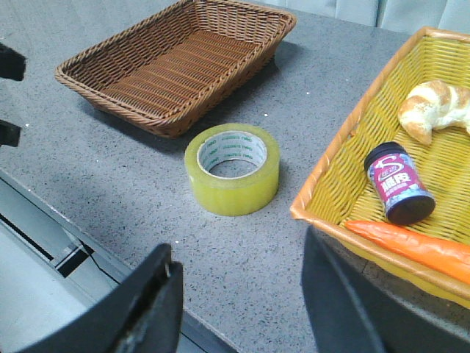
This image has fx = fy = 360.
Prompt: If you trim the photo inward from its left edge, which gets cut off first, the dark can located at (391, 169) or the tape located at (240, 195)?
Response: the tape

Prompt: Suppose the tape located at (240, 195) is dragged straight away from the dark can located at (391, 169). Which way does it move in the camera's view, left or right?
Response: left

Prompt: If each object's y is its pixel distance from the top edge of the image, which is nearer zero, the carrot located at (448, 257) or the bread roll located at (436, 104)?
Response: the bread roll

